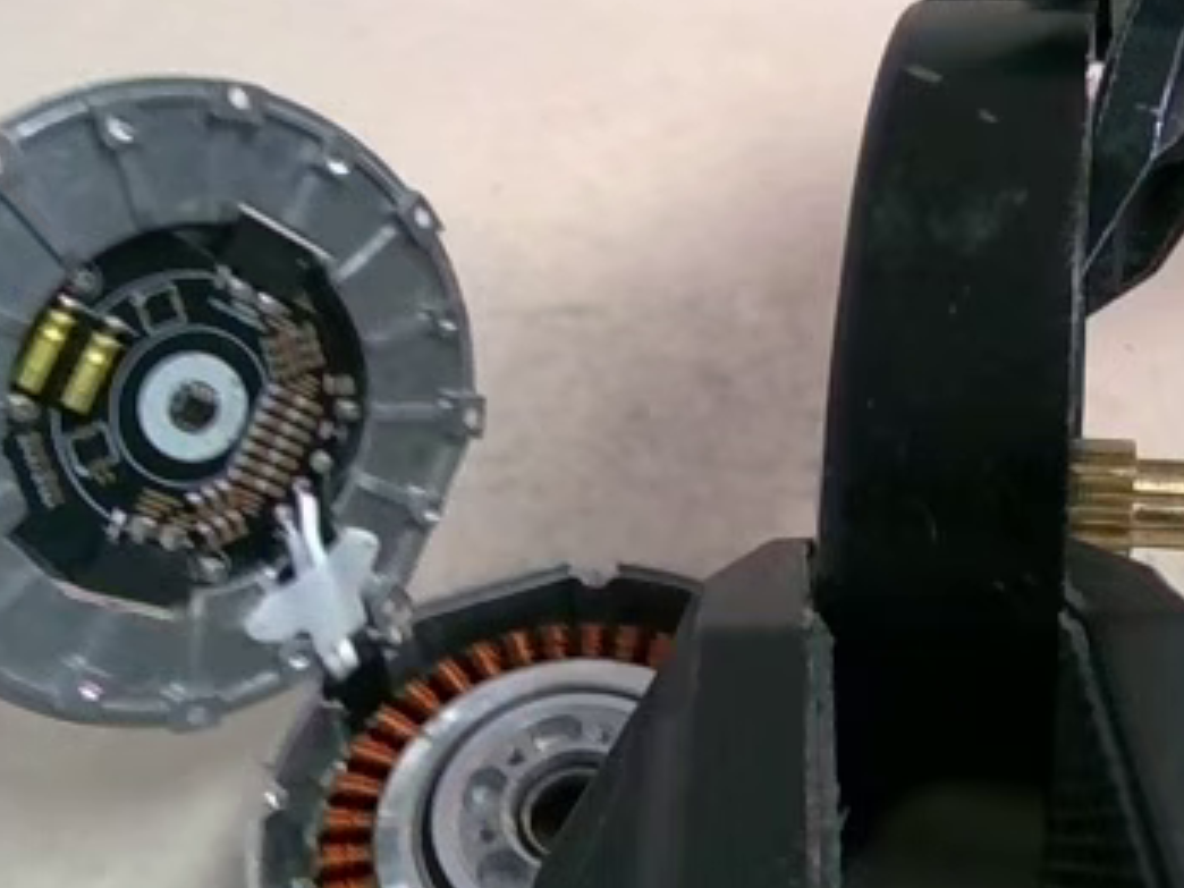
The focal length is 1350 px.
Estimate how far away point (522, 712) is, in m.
0.208
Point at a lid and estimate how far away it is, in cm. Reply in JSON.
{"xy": [158, 413], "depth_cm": 18.4}
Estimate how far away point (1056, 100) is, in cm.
8.6
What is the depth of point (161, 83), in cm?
17.2
